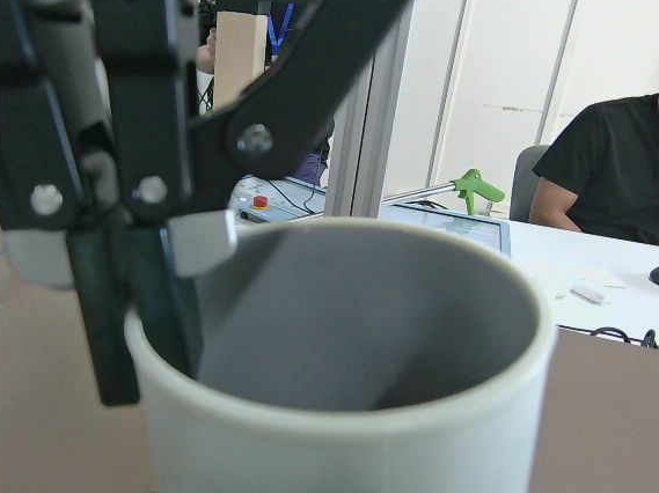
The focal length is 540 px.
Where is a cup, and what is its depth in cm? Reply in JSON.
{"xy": [376, 351], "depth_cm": 13.9}
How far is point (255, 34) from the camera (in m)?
1.214
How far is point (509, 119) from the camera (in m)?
2.352
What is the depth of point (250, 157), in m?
0.086
